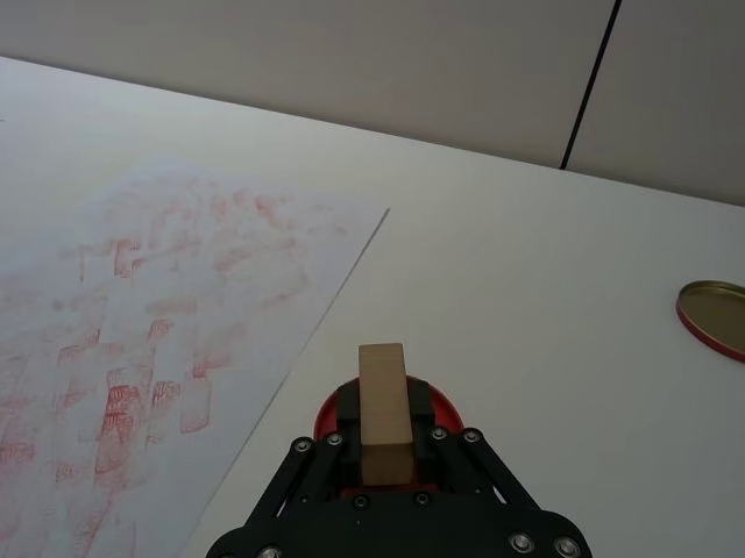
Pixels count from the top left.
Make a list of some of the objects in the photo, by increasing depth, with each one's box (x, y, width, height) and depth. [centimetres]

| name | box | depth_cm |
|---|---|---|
| white paper sheet | [0, 164, 384, 394] | 22.6 |
| red metal lid | [676, 280, 69, 82] | 26.1 |

